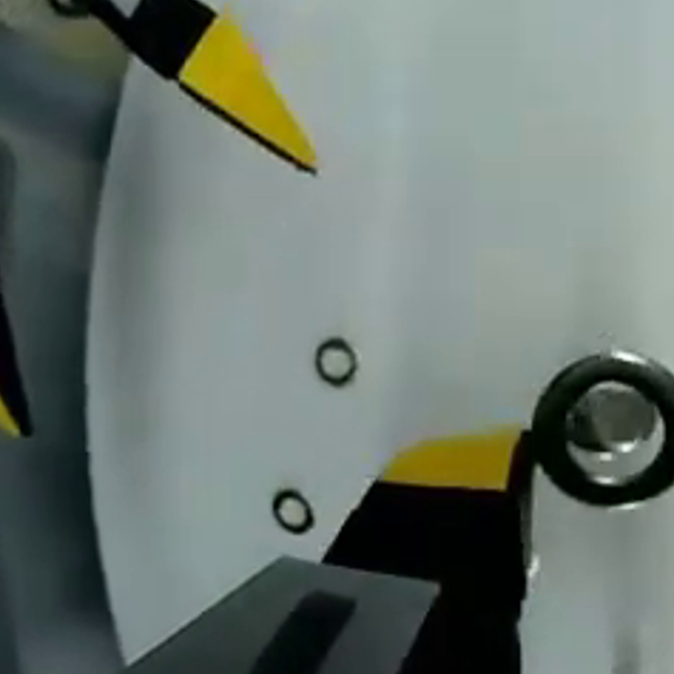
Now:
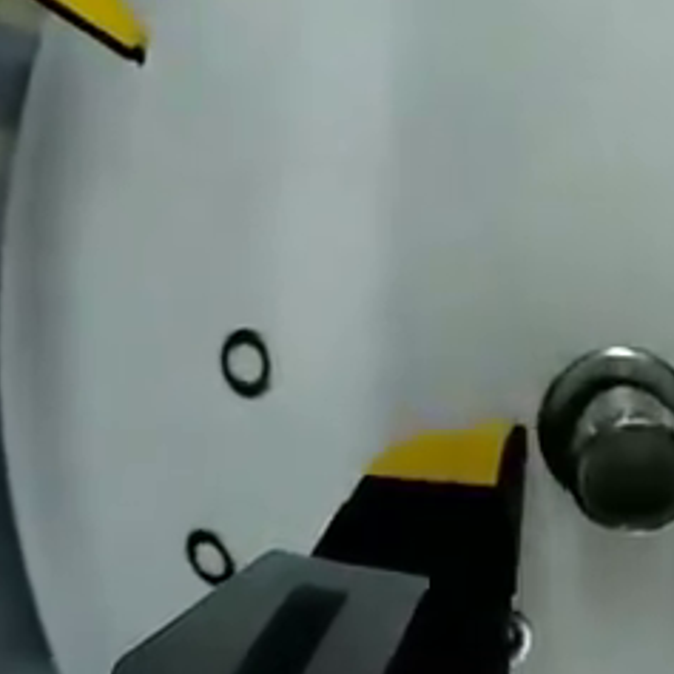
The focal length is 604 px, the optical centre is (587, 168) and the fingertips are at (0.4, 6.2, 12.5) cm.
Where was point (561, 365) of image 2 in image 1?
[565, 364]
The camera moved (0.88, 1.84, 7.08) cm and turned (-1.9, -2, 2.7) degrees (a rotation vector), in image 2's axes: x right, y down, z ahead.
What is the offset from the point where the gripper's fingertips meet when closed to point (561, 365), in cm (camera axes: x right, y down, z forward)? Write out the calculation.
Same point in image 1: (565, 364)
Lens distortion: small
Corrected for the turn = (565, 364) rotated by (1.9, 2, -2.7) degrees = (595, 342)
Disparity in x = 595 − 561 = 34 px
Pixels from centre = 595 − 587 = 8 px
Depth = (focal length × move right − pixels from centre × move ahead) ÷ disparity = (604 × 0.88 − 8 × 7.08) ÷ 34 = (531.52 − 56.64) ÷ 34 = 474.88 ÷ 34 = 14.0 cm
Right of the camera = (x − centre x) × depth ÷ focal length = (561 − 587) × 14.0 ÷ 604 = -0.6 cm
Down from the camera = (y − centre y) × depth ÷ focal length = (365 − 168) × 14.0 ÷ 604 = 4.6 cm
From the fingertips = (right, down, depth) − fingertips = (-0.6, 4.6, 14.0) − (0.4, 6.2, 12.5) = (-1.0, -1.6, 1.5) cm
If I closed now, would that point be between the fingertips? maybe
